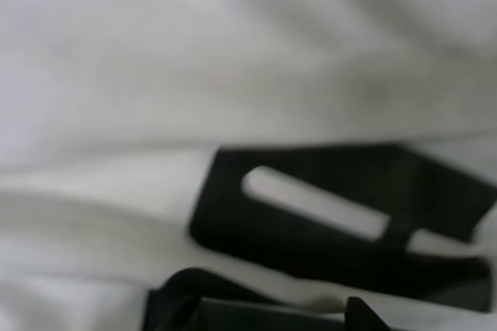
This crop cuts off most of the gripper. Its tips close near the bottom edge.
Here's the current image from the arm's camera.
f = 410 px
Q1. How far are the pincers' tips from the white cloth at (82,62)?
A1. 0.074 m

